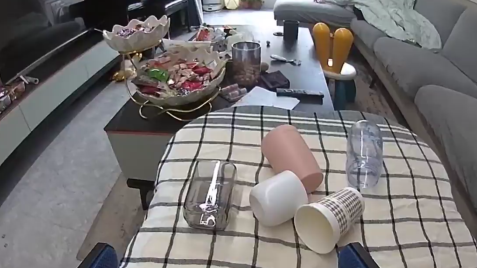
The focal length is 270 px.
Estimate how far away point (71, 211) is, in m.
1.044
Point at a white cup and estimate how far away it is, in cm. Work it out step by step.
Pixel: (278, 196)
Edges: (268, 179), (288, 220)
Size in pixels = sqrt((288 - 268)**2 + (220 - 179)**2) = 46 px
Physical size ~ 6.4 cm
Distance = focal length * physical size / size in pixels = 270 * 6.4 / 46 = 37.6 cm
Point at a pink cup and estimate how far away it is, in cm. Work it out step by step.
Pixel: (283, 145)
Edges: (272, 130), (312, 191)
Size in pixels = sqrt((312 - 272)**2 + (191 - 130)**2) = 73 px
Physical size ~ 11.8 cm
Distance = focal length * physical size / size in pixels = 270 * 11.8 / 73 = 43.6 cm
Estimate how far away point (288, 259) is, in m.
0.342
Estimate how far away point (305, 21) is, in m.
2.133
